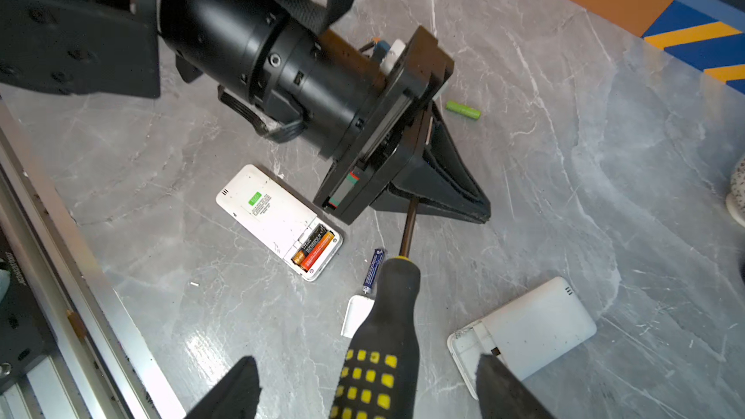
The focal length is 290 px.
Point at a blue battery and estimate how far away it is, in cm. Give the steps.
Position in the image: (369, 274)
Endpoints: (365, 293), (380, 249)
Span in pixels = √((380 − 365)² + (293 − 249)²) = 46 px
Real span ≈ 4.4 cm
Distance = focal length × real span ÷ span in pixels = 290 × 4.4 ÷ 46 = 27.7 cm
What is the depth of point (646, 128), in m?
0.362
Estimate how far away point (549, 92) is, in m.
0.386
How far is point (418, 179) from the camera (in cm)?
15.5
